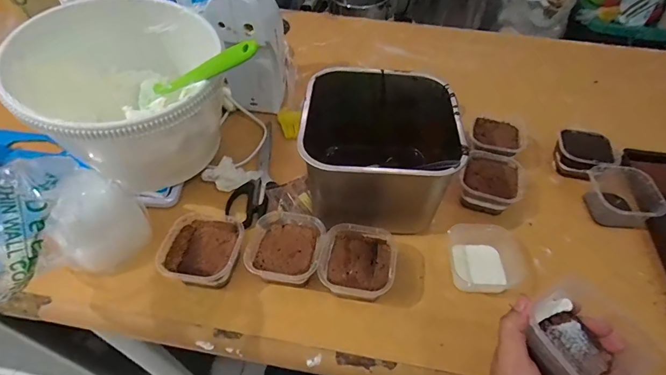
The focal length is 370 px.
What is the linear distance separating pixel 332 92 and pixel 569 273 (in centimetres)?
36.8

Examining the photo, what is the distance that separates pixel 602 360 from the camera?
0.281m

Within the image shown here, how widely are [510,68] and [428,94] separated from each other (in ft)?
1.245

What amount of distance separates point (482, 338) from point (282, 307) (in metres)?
0.212

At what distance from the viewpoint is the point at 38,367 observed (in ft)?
3.644

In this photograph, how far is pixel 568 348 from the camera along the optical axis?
11.20 inches

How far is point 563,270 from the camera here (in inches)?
16.80

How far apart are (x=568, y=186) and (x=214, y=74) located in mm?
479

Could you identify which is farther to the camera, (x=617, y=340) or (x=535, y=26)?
(x=535, y=26)

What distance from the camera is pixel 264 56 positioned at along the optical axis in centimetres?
53.4

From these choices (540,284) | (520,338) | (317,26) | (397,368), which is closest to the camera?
(520,338)

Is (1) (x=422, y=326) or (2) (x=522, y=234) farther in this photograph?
(2) (x=522, y=234)

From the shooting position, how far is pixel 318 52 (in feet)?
2.453

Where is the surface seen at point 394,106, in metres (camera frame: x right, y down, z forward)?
(0.082, -0.107, 0.482)

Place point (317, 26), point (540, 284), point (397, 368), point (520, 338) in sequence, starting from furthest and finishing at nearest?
point (317, 26)
point (540, 284)
point (397, 368)
point (520, 338)

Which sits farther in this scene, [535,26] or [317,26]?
[535,26]

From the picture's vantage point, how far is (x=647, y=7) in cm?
155.1

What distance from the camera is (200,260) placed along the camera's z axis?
399 mm

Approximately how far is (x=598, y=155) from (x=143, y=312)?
24.16 inches

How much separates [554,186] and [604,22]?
61.63 inches

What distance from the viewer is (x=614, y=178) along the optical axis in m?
0.471

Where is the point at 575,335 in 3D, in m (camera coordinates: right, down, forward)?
(0.198, 0.121, 0.292)

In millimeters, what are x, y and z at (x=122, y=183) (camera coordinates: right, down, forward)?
(-233, -5, 431)
